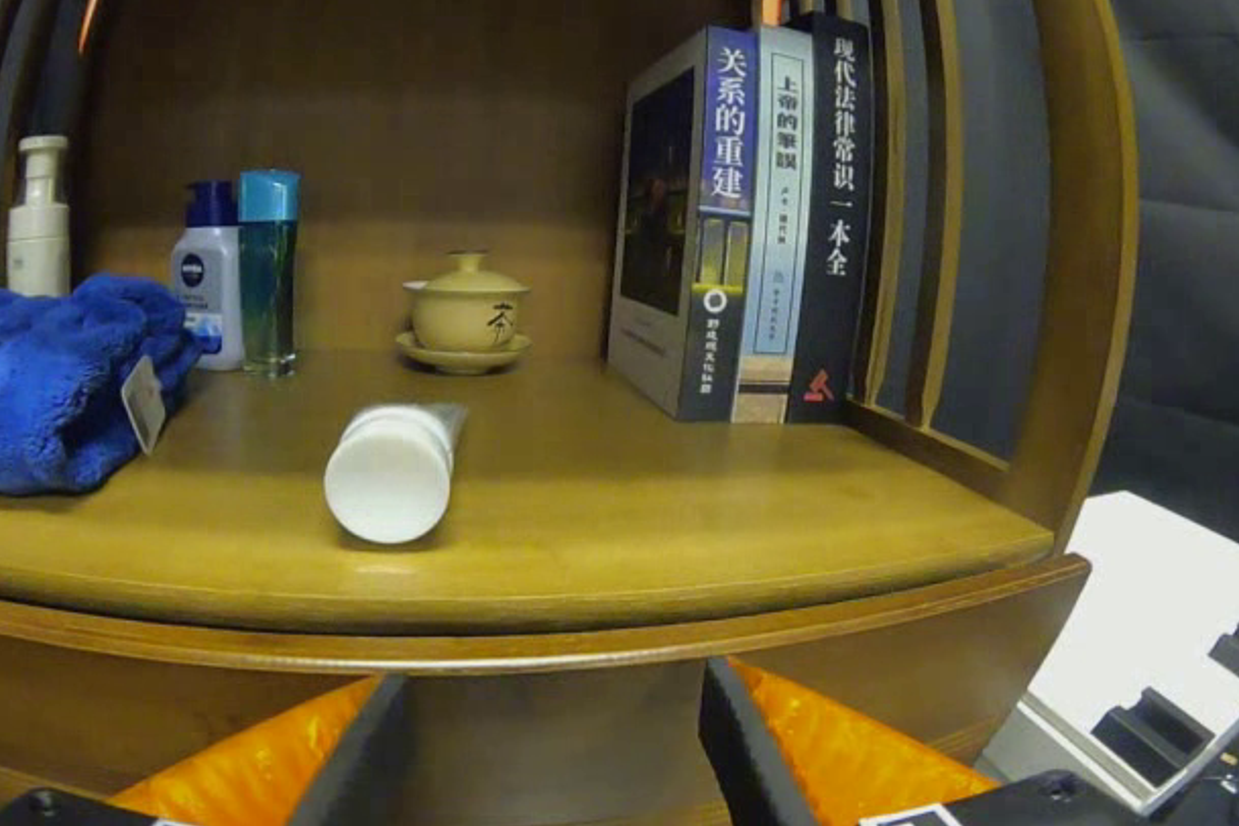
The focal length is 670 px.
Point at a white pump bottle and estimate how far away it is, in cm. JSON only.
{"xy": [41, 220], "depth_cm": 31.8}
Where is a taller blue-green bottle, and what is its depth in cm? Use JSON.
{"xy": [267, 269], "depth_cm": 37.8}
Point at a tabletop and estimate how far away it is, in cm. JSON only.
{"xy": [654, 513], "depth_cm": 23.2}
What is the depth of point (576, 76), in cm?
45.4
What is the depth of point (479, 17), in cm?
42.6
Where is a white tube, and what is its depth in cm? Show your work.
Location: (393, 468)
Edge pixels: (331, 458), (452, 481)
Size in pixels = √((452 - 331)² + (481 - 458)²) = 123 px
Actual size ≈ 3.6 cm
Depth = focal length × actual size / size in pixels = 670 × 3.6 / 123 = 19.6 cm
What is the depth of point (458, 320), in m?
0.413
